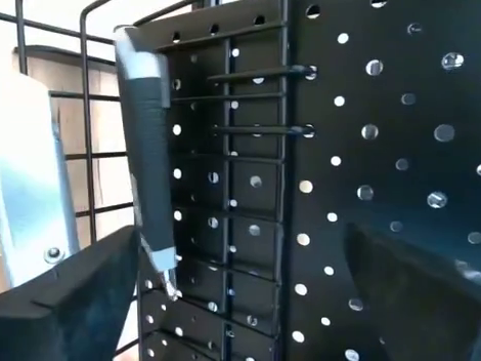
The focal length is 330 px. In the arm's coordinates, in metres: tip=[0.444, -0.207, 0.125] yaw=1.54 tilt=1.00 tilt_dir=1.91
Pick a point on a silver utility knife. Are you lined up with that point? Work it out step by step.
Silver utility knife: at (26, 171)
Where the gripper would land if it went straight down: (34, 203)
Gap right in the picture ≈ -0.031 m
Gap up in the picture ≈ 0.020 m
Picture right, in the arm's axes = (cos(yaw), sin(yaw)) = (cos(1.54), sin(1.54)) = (0.031, 1.000)
Picture up, in the arm's axes = (-sin(yaw), cos(yaw)) = (-1.000, 0.031)
Move = gap right * picture right + gap up * picture up = -0.031 * (0.031, 1.000) + 0.020 * (-1.000, 0.031) = (-0.021, -0.030) m
Goal = tip + move = (0.444, -0.207) + (-0.021, -0.030) = (0.423, -0.237) m
Length of the move = sqrt((-0.021)^2 + (-0.030)^2) = 0.037 m
Lined up (within 0.02 m)? 0.037 >= 0.02, so no
